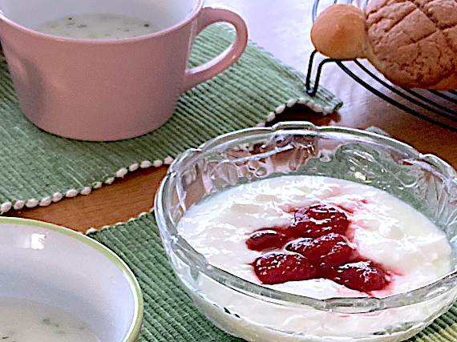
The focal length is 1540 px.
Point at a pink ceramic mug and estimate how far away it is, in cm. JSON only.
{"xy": [103, 65], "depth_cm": 74.8}
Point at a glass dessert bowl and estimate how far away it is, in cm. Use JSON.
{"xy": [314, 217], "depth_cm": 66.5}
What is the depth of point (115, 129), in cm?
77.8
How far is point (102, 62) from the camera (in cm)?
74.7
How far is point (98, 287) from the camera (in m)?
0.586
